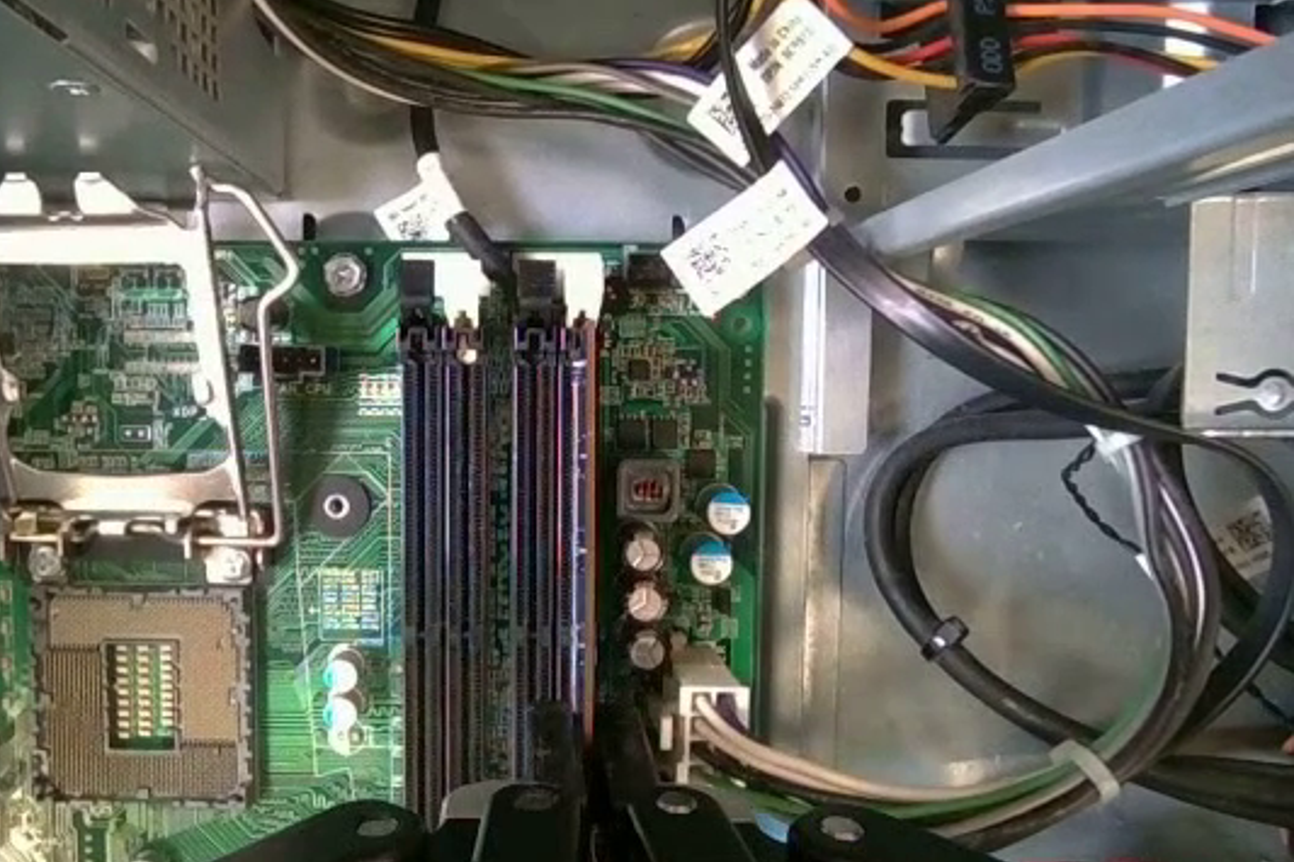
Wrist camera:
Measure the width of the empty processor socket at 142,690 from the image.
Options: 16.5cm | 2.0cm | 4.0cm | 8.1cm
4.0cm
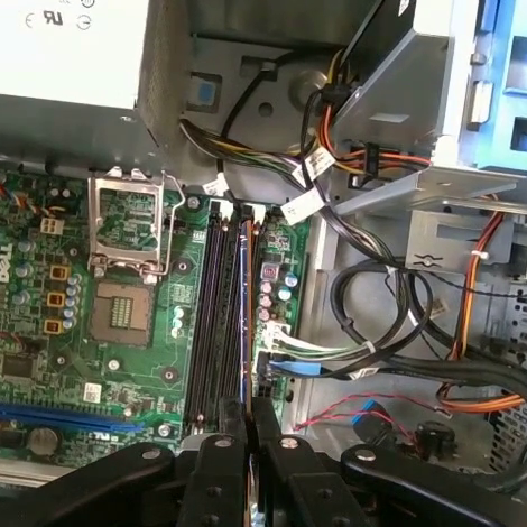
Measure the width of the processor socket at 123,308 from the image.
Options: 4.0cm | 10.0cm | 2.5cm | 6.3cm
4.0cm
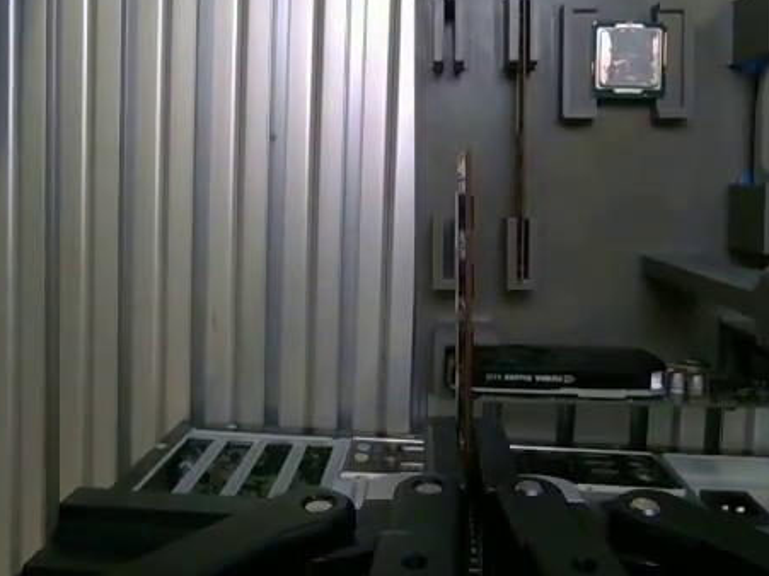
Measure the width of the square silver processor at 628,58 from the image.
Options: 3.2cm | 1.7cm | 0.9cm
3.2cm
